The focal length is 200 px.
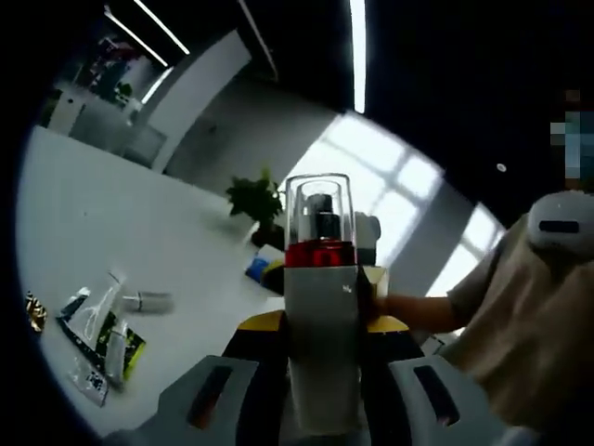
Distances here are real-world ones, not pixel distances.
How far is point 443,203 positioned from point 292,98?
264.9cm

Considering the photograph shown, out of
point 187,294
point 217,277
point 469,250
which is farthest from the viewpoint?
point 469,250

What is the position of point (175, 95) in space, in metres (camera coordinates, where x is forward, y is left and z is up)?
(1.533, 1.747, 1.657)

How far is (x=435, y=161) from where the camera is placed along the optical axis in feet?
7.266

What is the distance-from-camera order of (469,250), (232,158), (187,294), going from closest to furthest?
(187,294), (469,250), (232,158)

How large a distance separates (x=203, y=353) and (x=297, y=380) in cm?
30.9

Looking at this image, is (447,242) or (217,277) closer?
(217,277)

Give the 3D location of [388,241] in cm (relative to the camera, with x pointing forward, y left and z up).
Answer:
(222.9, -85.2, -14.4)

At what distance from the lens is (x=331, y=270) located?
9.0 centimetres

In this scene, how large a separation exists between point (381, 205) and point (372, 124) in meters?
1.178

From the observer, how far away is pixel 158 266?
14.48 inches

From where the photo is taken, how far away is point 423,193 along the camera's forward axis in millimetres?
2216

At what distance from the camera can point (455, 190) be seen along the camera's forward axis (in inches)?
84.43

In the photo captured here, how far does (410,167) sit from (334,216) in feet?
8.562

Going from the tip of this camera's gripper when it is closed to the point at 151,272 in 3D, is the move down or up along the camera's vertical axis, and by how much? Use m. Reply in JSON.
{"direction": "down", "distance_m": 0.052}

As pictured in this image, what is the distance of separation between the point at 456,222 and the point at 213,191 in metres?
3.378

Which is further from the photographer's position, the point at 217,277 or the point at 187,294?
the point at 217,277

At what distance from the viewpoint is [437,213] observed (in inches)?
85.20

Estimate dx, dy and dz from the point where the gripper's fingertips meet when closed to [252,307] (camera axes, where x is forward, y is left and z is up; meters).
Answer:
(0.407, 0.186, -0.181)

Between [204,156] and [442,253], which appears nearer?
[442,253]

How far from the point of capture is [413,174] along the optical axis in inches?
88.80

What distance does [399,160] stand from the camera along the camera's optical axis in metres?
2.299

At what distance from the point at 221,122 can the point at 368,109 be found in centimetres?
228.8

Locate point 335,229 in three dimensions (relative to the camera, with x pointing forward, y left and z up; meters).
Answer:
(0.095, -0.009, 0.000)

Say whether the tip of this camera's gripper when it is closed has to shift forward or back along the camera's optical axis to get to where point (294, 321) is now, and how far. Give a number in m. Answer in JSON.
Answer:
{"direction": "back", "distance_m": 0.035}

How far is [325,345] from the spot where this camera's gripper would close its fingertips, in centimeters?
4.1

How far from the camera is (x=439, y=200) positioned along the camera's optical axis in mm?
2172
